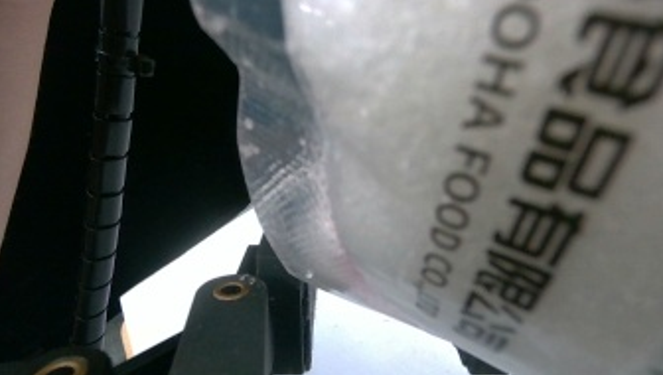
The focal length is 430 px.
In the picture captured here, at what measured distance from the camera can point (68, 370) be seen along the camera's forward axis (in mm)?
74

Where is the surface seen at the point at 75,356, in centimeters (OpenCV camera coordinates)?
(-4.5, 3.0, 7.5)

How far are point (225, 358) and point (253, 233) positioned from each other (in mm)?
303

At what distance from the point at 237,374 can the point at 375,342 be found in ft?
0.661

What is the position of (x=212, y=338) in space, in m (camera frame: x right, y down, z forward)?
(-0.022, 0.027, 0.077)

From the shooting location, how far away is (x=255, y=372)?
7.0cm

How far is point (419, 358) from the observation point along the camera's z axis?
0.785ft

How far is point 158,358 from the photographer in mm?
84

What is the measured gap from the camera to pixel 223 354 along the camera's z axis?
0.074m

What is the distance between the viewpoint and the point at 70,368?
74 millimetres

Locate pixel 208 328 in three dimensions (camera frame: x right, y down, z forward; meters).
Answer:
(-0.023, 0.026, 0.080)

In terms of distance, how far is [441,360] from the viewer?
0.768ft

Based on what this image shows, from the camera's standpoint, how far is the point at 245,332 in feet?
0.258

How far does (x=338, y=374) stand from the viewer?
251 mm
